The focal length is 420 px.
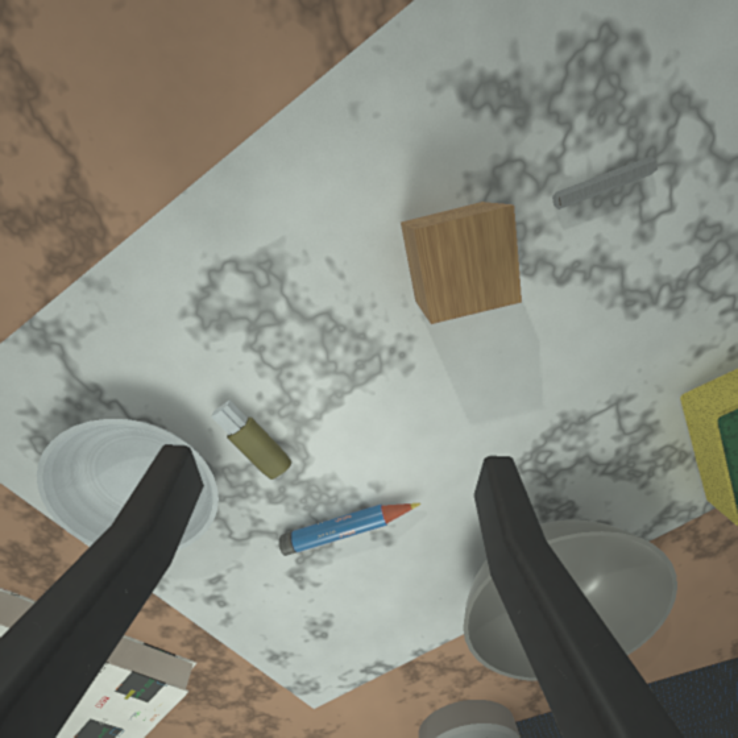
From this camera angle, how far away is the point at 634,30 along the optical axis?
0.179 meters

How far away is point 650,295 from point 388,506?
0.194m

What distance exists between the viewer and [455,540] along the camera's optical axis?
0.290m

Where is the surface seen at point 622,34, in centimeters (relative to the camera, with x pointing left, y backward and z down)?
(-10.9, -17.9, -14.4)

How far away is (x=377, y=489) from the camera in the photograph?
0.877 ft

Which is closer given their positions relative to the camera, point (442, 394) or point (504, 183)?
point (504, 183)

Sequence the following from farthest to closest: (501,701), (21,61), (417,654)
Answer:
1. (501,701)
2. (417,654)
3. (21,61)

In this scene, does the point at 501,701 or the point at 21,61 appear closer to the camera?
the point at 21,61

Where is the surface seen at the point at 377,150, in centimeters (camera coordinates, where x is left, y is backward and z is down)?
(-0.4, -19.0, -10.0)

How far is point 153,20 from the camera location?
6.57 inches

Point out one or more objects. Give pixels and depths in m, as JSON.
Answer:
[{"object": "bowl", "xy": [108, 473], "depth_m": 0.244}, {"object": "block", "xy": [463, 260], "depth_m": 0.172}, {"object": "plug", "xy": [252, 440], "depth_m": 0.232}, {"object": "marker", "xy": [341, 527], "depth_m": 0.262}]

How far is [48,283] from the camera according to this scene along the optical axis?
0.671ft

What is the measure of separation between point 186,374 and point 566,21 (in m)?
0.242

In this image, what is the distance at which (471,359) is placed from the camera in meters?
0.235

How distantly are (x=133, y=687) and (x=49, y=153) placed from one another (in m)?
0.344

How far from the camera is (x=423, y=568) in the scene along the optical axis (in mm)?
298

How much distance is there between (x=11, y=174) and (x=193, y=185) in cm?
7.9

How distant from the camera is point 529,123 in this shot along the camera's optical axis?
190mm
